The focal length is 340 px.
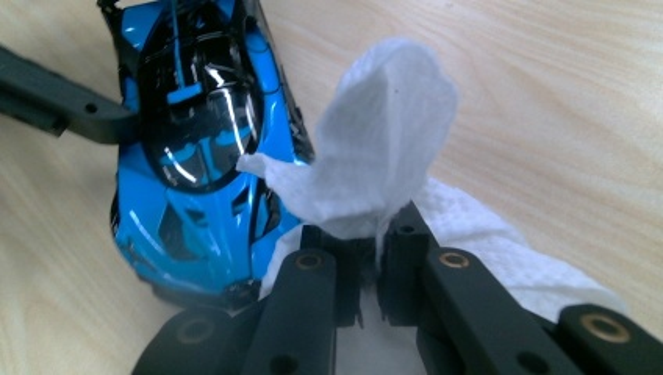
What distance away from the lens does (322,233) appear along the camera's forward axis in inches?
3.02

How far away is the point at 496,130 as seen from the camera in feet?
0.410

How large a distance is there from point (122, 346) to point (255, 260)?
6.0 centimetres

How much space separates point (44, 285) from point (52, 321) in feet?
0.050

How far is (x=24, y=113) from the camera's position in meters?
0.097

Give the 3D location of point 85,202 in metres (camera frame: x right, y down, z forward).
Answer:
(-0.102, 0.006, 0.140)

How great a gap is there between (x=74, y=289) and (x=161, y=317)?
38 mm

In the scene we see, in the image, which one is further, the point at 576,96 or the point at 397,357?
the point at 576,96

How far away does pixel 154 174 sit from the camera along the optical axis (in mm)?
110

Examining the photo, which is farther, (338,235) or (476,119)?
(476,119)

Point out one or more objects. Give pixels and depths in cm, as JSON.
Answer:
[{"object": "white wipe", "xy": [376, 157], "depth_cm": 7.2}]

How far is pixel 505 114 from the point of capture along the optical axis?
0.128m

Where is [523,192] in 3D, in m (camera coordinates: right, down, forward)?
(0.064, 0.002, 0.113)

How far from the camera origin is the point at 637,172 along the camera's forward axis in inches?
4.33

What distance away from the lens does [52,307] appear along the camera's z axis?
12.0 cm

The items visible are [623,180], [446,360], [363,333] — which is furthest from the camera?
[623,180]

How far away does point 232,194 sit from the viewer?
104 mm

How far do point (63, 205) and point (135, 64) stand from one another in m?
0.066
